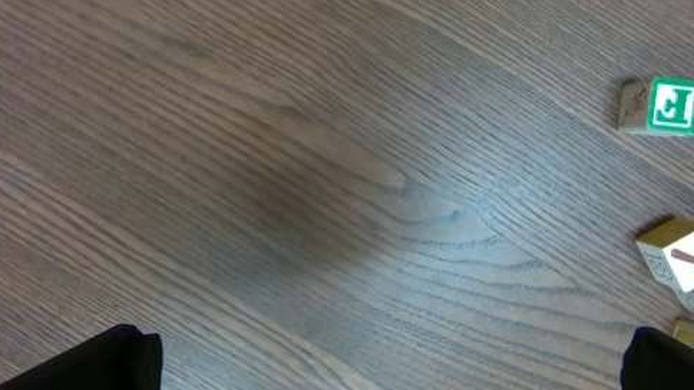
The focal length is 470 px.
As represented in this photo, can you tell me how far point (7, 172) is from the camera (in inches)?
11.92

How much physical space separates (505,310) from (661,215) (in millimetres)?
119

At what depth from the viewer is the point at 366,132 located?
0.292 m

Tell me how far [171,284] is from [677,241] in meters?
0.309

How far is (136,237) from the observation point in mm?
303

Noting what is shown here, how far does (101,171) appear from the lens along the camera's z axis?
0.986 feet

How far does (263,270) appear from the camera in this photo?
30.1cm

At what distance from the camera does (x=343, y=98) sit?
291mm

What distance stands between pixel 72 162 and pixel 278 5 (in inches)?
6.40

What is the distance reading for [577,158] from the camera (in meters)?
0.288

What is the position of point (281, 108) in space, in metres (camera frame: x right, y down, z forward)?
(-0.040, -0.054, 0.293)

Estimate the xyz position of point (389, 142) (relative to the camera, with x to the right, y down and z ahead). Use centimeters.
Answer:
(2.7, -3.3, 29.2)

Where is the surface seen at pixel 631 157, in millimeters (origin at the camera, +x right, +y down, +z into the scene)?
(183, -24, 286)

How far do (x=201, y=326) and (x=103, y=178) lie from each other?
0.112m

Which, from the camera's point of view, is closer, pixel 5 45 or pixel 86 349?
pixel 86 349

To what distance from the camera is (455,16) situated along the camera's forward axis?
11.22 inches

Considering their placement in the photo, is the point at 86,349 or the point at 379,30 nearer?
the point at 86,349

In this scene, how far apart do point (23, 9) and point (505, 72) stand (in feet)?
0.988

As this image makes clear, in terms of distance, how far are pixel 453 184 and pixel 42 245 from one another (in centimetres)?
26.4

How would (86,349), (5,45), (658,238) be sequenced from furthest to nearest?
(5,45) > (658,238) > (86,349)

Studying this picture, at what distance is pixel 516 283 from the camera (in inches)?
11.62

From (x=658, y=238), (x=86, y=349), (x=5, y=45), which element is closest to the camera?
(x=86, y=349)

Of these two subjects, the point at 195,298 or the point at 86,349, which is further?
the point at 195,298
